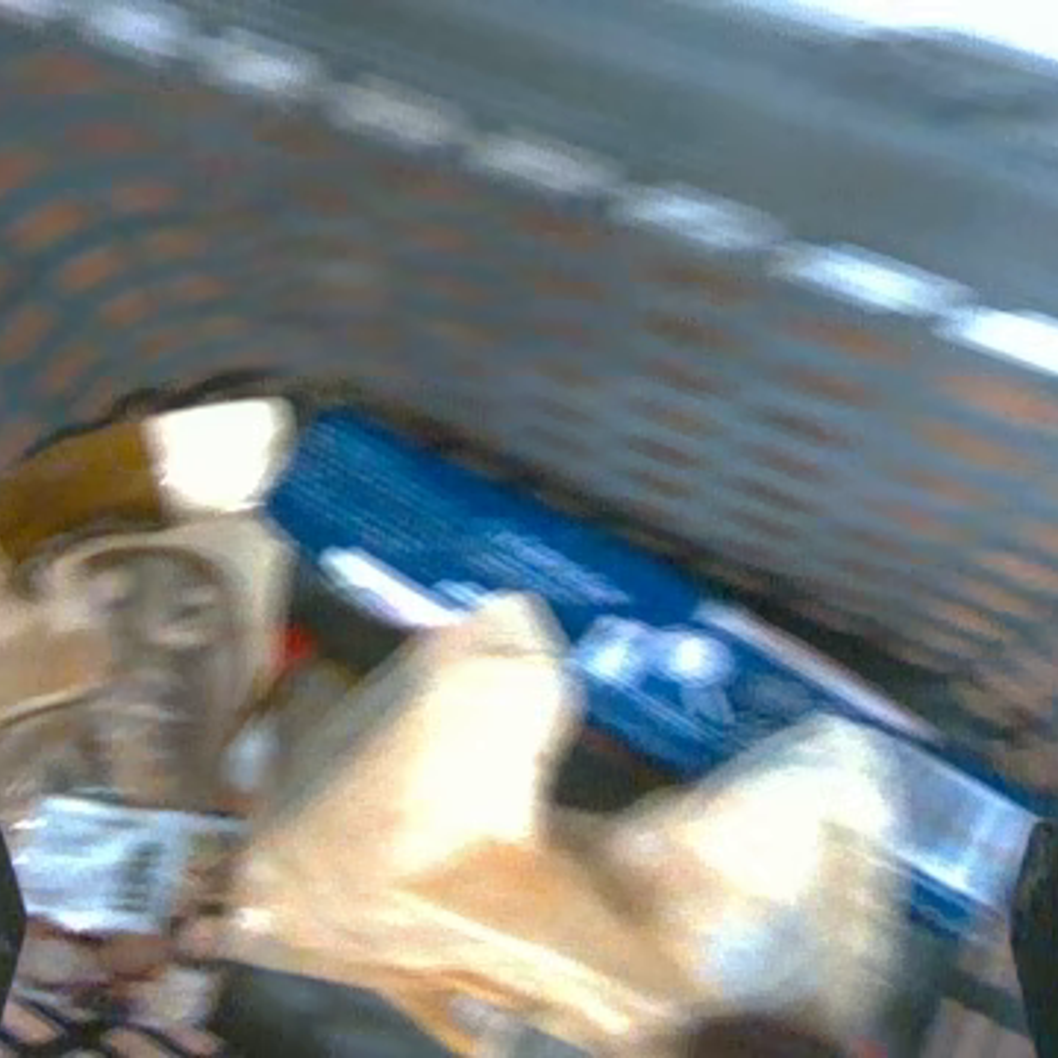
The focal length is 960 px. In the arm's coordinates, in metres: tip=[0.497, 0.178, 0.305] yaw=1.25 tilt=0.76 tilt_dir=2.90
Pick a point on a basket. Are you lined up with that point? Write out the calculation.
Basket: pixel (988, 371)
Going straight down, the gripper lands at: (581, 859)
Error right in the picture ≈ 0.090 m
Error up in the picture ≈ 0.097 m
Picture right, in the arm's axes = (cos(yaw), sin(yaw)) = (cos(1.25), sin(1.25)) = (0.315, 0.949)
Picture up, in the arm's axes = (-sin(yaw), cos(yaw)) = (-0.949, 0.315)
Move = error right * picture right + error up * picture up = 0.090 * (0.315, 0.949) + 0.097 * (-0.949, 0.315) = (-0.064, 0.116) m
New position = tip + move = (0.497, 0.178) + (-0.064, 0.116) = (0.433, 0.294) m
Length of the move = sqrt((-0.064)^2 + 0.116^2) = 0.132 m
Lined up (within 0.02 m)? 0.132 >= 0.02, so no
